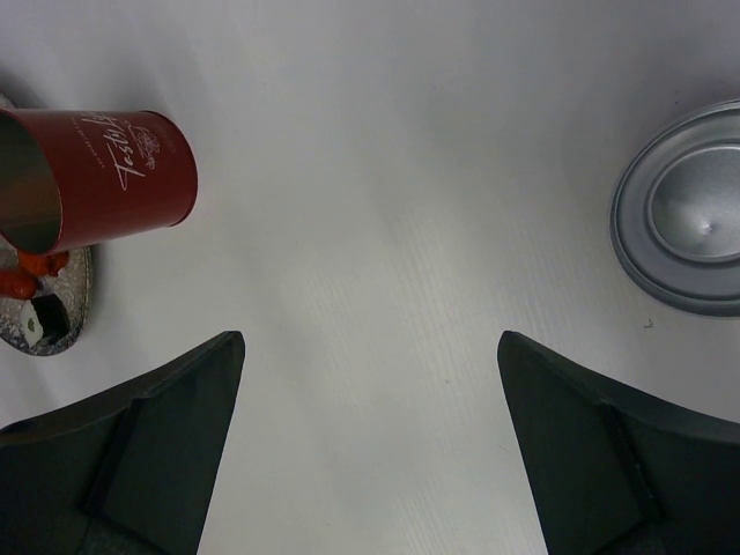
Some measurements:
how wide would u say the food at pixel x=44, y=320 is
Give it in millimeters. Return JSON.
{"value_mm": 47}
